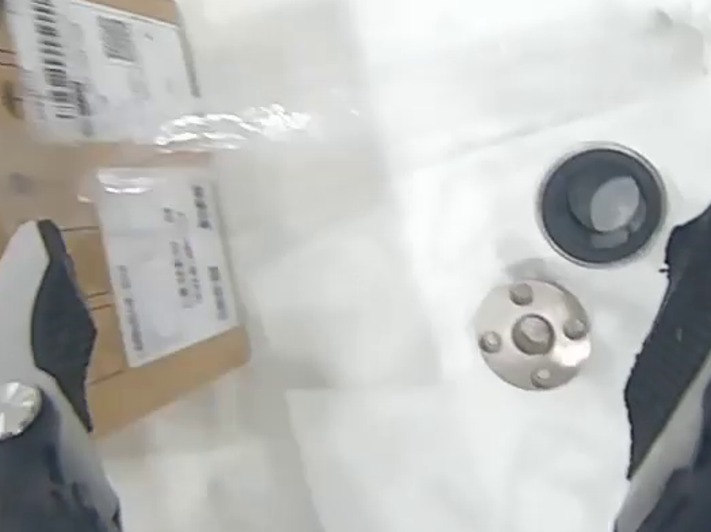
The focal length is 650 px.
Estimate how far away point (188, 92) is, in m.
0.404
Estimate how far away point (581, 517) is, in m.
0.336
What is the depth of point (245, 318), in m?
0.410
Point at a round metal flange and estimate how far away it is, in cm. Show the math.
Position in the image: (530, 326)
Edges: (476, 335), (589, 335)
Size in the image = 589 − 476 = 113 px
Real size ≈ 5.7 cm
Depth = focal length × real size / size in the image = 650 × 5.7 / 113 = 32.8 cm
